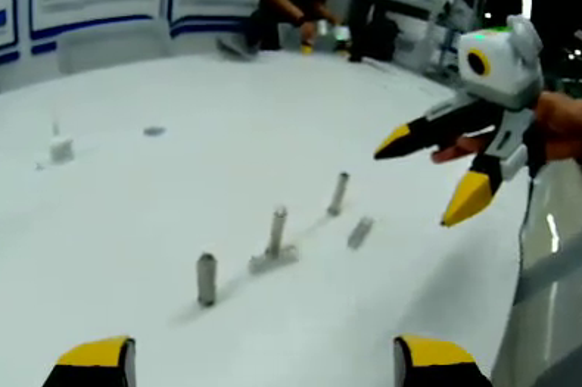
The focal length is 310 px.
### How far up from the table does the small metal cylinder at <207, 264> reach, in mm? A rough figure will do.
56 mm

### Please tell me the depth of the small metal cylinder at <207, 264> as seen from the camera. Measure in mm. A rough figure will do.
230 mm

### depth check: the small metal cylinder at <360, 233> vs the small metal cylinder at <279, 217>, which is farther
The small metal cylinder at <360, 233>

